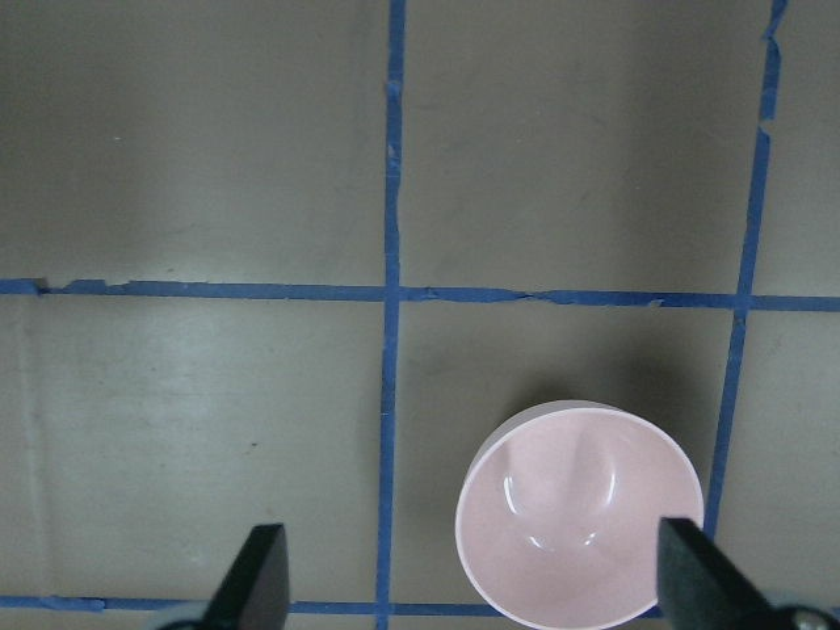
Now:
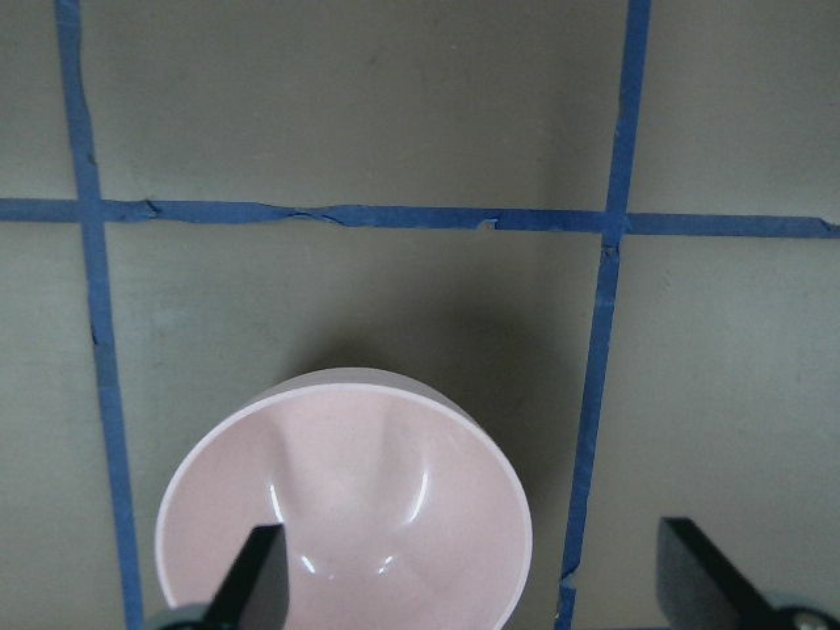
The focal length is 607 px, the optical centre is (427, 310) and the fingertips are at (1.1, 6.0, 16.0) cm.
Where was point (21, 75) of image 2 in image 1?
[359, 208]
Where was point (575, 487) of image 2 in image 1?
[710, 493]
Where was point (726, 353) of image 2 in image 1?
[822, 395]
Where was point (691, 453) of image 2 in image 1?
[796, 467]
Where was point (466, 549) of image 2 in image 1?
[646, 530]
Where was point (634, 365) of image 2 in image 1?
[755, 402]
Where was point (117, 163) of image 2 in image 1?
[413, 263]
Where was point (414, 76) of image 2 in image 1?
[610, 207]
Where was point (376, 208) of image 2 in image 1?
[580, 292]
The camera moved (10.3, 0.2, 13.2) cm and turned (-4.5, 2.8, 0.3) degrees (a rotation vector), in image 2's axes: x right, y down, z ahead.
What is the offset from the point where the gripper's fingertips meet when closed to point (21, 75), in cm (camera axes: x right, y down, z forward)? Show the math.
Match in image 1: (359, 208)
Lens distortion: small
With the camera's turn undone = (359, 208) rotated by (4.5, -2.8, -0.3) degrees = (327, 158)
Parallax in x = 327 - 21 = 306 px
Pixels from centre = 327 - 427 = -100 px
Depth = (focal length * move right - pixels from centre * move ahead) / parallax = (607 * 10.3 - (-100) * 13.2) / 306 = (6252.1 - (-1320)) / 306 = 7572.1 / 306 = 24.7 cm
Right of the camera ~ -16.7 cm
Down from the camera ~ -9.7 cm
From the fingertips = (right, down, depth) - fingertips = (-16.7, -9.7, 24.7) - (1.1, 6.0, 16.0) = (-17.8, -15.7, 8.7) cm
Between the fingers? no
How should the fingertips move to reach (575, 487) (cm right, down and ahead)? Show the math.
Match in image 1: (710, 493)
Lens distortion: small
With the camera's turn undone = (710, 493) rotated by (4.5, -2.8, -0.3) degrees = (670, 438)
Parallax in x = 670 - 575 = 95 px
Pixels from centre = 670 - 427 = 243 px
Depth = (focal length * move right - pixels from centre * move ahead) / parallax = (607 * 10.3 - 243 * 13.2) / 95 = (6252.1 - 3207.6) / 95 = 3044.5 / 95 = 32.0 cm
Right of the camera = (x - centre x) * depth / focal length = (575 - 427) * 32.0 / 607 = 7.8 cm
Down from the camera = (y - centre y) * depth / focal length = (487 - 310) * 32.0 / 607 = 9.3 cm
From the fingertips = (right, down, depth) - fingertips = (7.8, 9.3, 32.0) - (1.1, 6.0, 16.0) = (6.7, 3.3, 16.0) cm
Between the fingers? no
